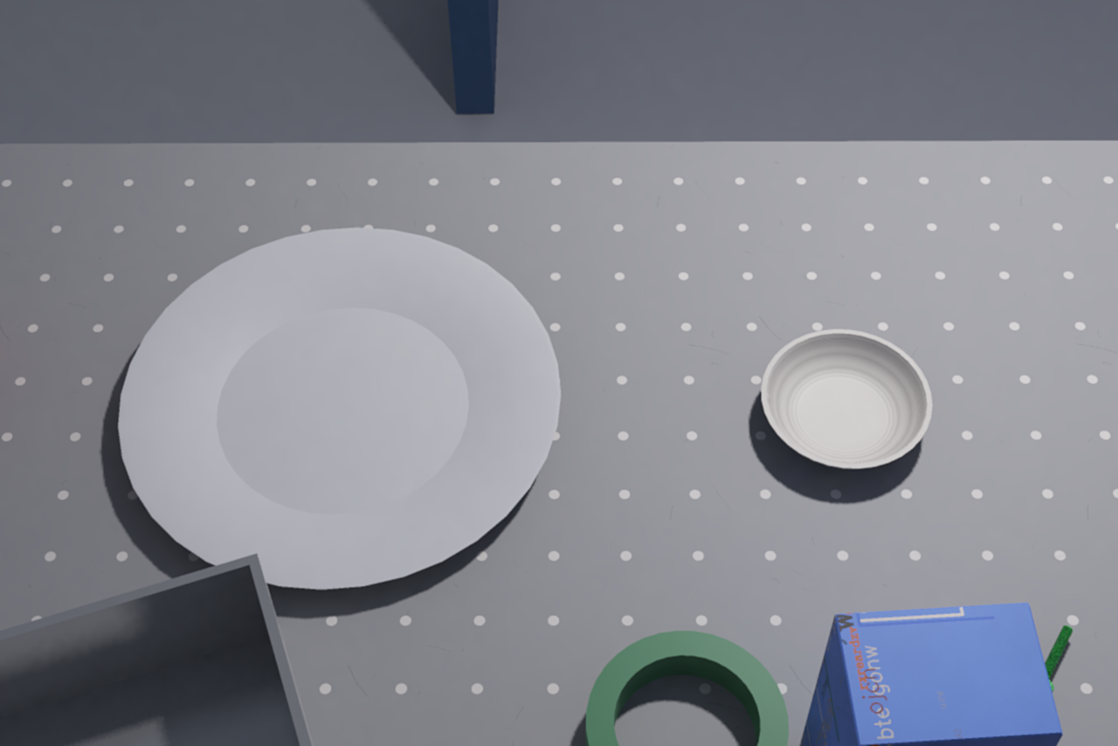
The camera is separated from the bowl located at x=846, y=398 by 1.008 m.
The distance between the camera and the plate located at x=340, y=407 comes out to 1.007 m.
Measured from the camera, the surface at x=858, y=423 is 0.997 m away.
